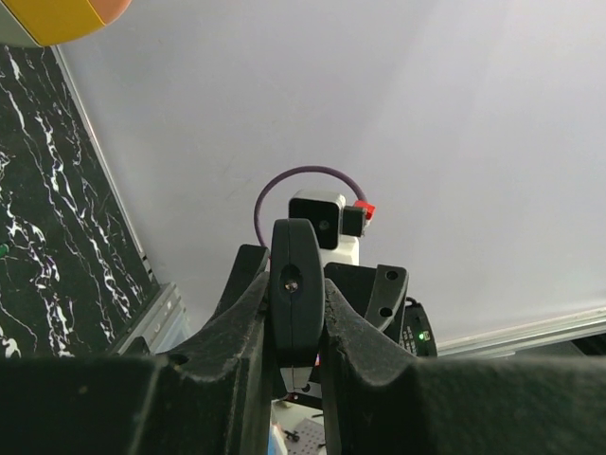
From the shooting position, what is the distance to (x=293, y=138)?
752 mm

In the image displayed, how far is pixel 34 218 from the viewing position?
1.709ft

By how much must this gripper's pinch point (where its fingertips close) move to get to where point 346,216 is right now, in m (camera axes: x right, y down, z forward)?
(0.036, -0.028, 0.170)

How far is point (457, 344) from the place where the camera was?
0.891 meters

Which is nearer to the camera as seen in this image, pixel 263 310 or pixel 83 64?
pixel 263 310

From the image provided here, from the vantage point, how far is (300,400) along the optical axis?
27.6cm

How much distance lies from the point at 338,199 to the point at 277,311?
0.759 feet

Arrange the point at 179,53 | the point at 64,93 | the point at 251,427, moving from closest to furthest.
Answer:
the point at 251,427
the point at 64,93
the point at 179,53

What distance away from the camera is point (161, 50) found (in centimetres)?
71.0

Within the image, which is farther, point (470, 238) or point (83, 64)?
point (470, 238)

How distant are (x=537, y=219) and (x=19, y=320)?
852 mm

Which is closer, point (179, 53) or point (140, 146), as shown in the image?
point (179, 53)

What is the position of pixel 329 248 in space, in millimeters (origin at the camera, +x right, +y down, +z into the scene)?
(21, 17, 327)

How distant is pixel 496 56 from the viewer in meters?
0.685

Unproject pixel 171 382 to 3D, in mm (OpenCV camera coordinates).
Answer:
(-13, 15, 39)

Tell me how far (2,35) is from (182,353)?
1.755 feet

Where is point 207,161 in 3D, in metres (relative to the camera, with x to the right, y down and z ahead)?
(-0.179, -0.124, 0.772)

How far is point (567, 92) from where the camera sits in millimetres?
699

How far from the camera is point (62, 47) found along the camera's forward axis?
0.713m

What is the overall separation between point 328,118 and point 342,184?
0.124 meters

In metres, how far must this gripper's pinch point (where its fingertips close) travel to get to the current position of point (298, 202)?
0.181

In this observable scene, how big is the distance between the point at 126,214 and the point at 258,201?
25.4 cm

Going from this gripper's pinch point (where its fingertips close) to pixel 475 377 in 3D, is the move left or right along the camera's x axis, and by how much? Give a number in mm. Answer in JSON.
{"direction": "right", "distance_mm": 16}

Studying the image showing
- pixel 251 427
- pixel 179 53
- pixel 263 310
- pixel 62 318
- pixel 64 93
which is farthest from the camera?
pixel 179 53

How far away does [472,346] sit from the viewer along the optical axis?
884 millimetres

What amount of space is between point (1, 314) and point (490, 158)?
0.771m

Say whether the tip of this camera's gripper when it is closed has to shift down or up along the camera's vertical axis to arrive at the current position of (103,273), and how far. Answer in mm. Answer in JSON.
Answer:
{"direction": "down", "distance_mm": 53}
